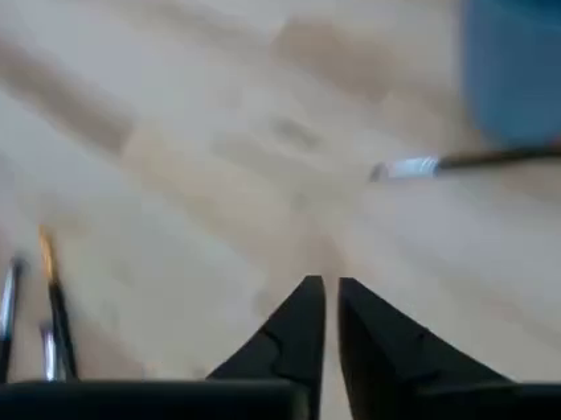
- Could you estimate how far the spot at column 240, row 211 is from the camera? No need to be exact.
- It's 27 centimeters away.
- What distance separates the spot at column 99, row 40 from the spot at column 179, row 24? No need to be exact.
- They're about 7 centimeters apart.
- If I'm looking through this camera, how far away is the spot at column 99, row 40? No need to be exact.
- The spot at column 99, row 40 sits about 35 centimeters away.
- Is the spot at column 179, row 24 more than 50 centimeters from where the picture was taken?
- nope
